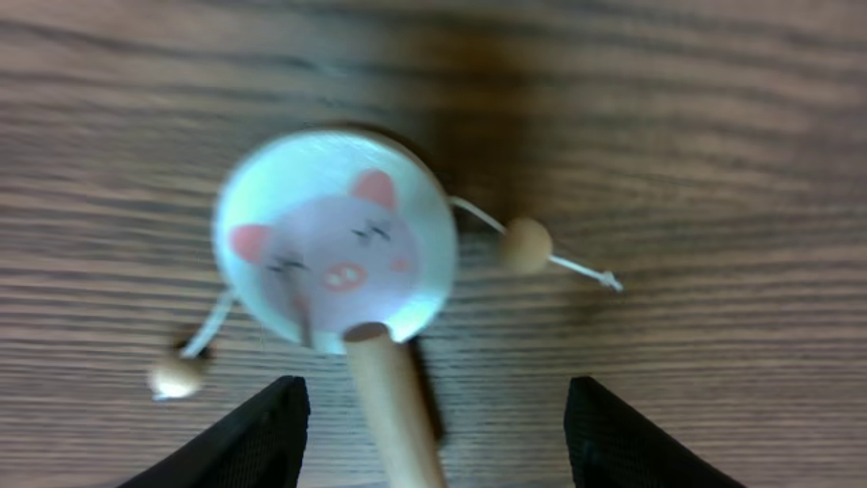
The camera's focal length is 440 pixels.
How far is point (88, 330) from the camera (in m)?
0.11
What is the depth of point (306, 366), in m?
0.12
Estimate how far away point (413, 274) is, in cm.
9.3
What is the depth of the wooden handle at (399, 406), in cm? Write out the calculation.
Actual size ≈ 1.4 cm
Edge pixels: (366, 417), (422, 400)
Size in pixels = sqrt((422 - 366)^2 + (417 - 400)^2) = 59 px
Distance from the camera = focal length * actual size / size in pixels = 440 * 1.4 / 59 = 10.4 cm
